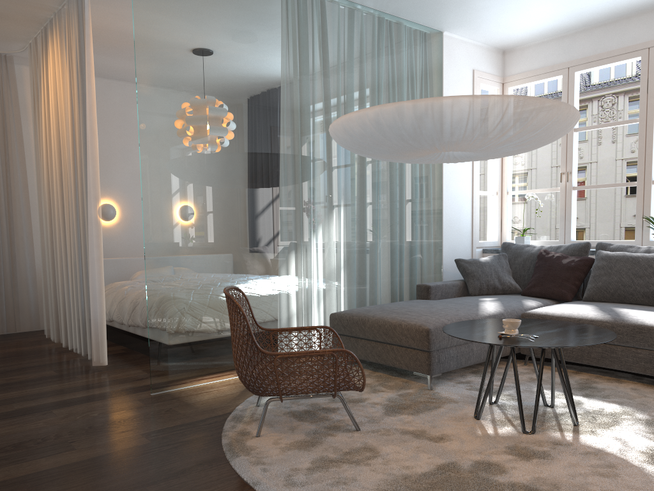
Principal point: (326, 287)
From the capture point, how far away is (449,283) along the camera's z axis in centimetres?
483

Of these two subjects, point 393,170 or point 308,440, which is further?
point 393,170

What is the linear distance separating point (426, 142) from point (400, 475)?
5.68 feet

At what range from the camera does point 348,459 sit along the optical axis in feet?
8.12

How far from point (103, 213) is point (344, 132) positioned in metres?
4.14

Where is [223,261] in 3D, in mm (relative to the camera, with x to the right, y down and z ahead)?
(-703, -182, 3828)

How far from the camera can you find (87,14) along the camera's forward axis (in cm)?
399

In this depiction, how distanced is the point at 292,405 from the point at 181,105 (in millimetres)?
1989

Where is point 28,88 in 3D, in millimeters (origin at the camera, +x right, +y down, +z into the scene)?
(-3141, -2096, 5941)

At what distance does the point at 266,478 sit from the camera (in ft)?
7.52

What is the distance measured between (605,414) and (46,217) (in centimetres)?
470

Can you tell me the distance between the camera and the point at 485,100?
2.73 meters

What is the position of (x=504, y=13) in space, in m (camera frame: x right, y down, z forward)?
(1.48, -2.28, 4.70)

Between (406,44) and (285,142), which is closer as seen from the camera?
(285,142)

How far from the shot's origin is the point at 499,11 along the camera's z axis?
15.3ft

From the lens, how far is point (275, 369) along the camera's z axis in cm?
265

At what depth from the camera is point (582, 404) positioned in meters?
3.18

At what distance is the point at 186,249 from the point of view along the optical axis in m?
3.65

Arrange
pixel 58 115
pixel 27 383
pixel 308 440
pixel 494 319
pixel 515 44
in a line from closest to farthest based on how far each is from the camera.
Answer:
pixel 308 440 < pixel 494 319 < pixel 27 383 < pixel 58 115 < pixel 515 44

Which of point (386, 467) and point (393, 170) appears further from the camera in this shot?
point (393, 170)

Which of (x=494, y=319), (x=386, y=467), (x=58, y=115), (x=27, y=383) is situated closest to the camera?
(x=386, y=467)

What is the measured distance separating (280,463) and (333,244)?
2.30 metres

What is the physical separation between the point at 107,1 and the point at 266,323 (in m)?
2.75
